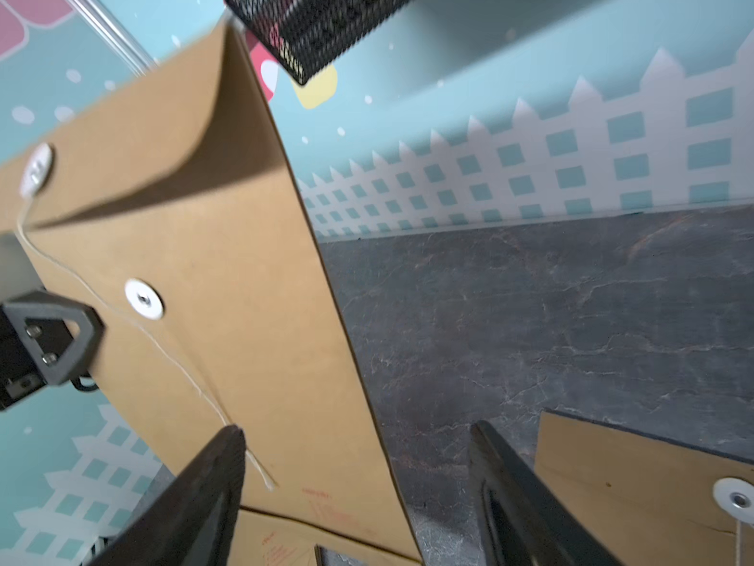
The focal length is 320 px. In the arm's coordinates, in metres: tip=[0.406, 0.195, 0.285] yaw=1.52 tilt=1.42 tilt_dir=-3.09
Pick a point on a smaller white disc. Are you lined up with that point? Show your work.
Smaller white disc: at (145, 299)
Spot straight below the gripper: below the picture
Offset right in the picture: about -0.115 m
Offset up in the picture: about 0.091 m
Picture right, in the arm's axes = (cos(yaw), sin(yaw)) = (cos(1.52), sin(1.52)) = (0.051, 0.999)
Picture up, in the arm's axes = (-sin(yaw), cos(yaw)) = (-0.999, 0.051)
Move = offset right * picture right + offset up * picture up = -0.115 * (0.051, 0.999) + 0.091 * (-0.999, 0.051) = (-0.097, -0.110) m
Goal = tip + move = (0.406, 0.195) + (-0.097, -0.110) = (0.309, 0.085) m
Distance to move = sqrt((-0.097)^2 + (-0.110)^2) = 0.147 m
Lined up (within 0.02 m)? 0.147 >= 0.02, so no
